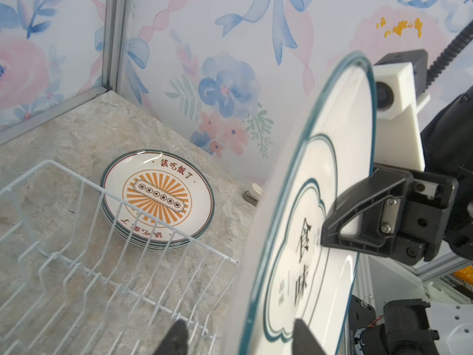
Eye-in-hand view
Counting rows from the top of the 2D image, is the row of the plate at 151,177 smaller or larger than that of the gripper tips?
smaller
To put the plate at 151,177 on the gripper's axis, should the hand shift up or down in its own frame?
down
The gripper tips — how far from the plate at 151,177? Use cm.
~42.0 cm
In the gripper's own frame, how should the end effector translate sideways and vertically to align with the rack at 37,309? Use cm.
24.9 cm left / 17.1 cm down
